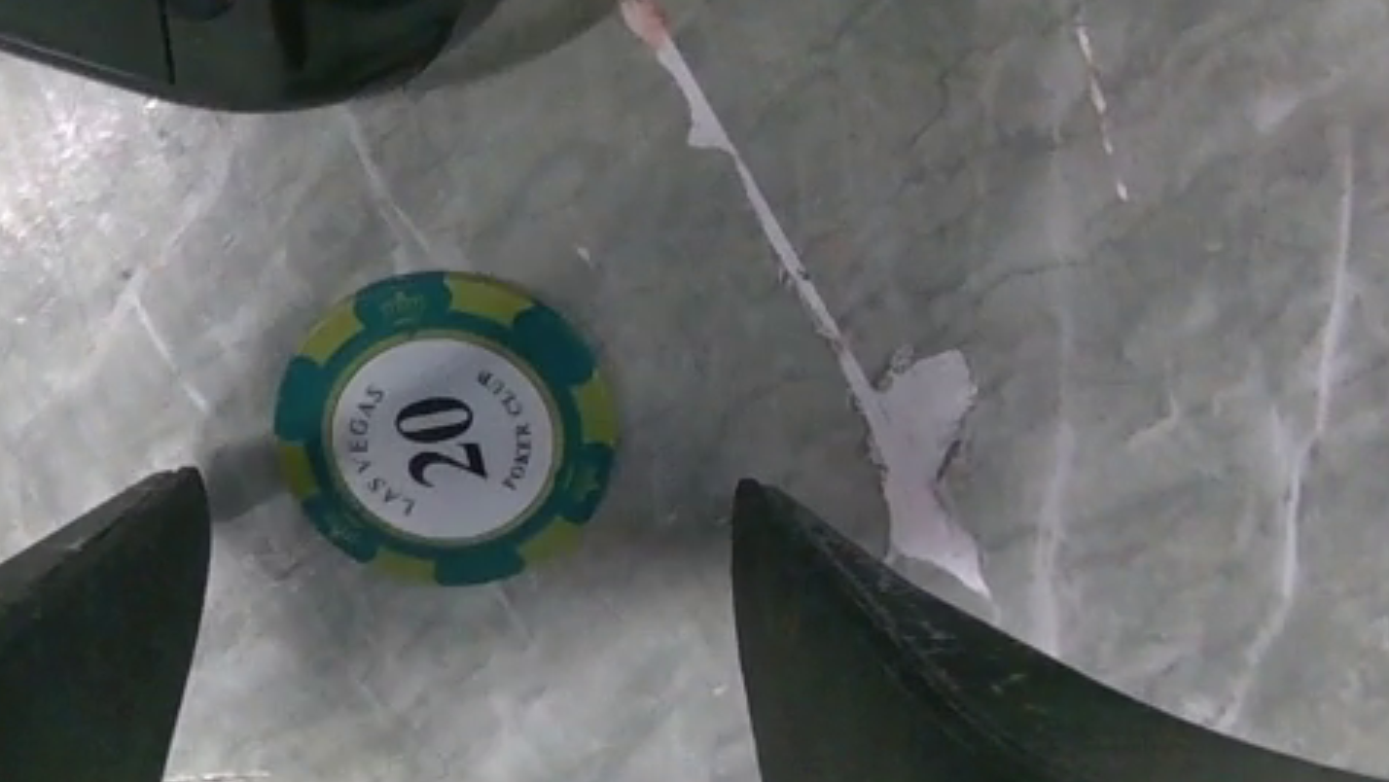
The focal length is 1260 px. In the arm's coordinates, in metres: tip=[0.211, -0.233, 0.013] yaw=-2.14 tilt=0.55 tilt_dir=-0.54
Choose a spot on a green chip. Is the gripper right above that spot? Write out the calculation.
Green chip: at (445, 404)
Spot straight below the gripper: (466, 494)
Error right in the picture ≈ -0.003 m
Error up in the picture ≈ 0.011 m
Picture right, in the arm's axes = (cos(yaw), sin(yaw)) = (cos(-2.14), sin(-2.14)) = (-0.539, -0.842)
Picture up, in the arm's axes = (-sin(yaw), cos(yaw)) = (0.842, -0.539)
Move = error right × picture right + error up × picture up = -0.003 × (-0.539, -0.842) + 0.011 × (0.842, -0.539) = (0.011, -0.003) m
Goal = tip + move = (0.211, -0.233) + (0.011, -0.003) = (0.222, -0.236) m
Length of the move = √(0.011² + (-0.003)²) = 0.011 m
Lined up (within 0.02 m)? 0.011 < 0.02, so yes
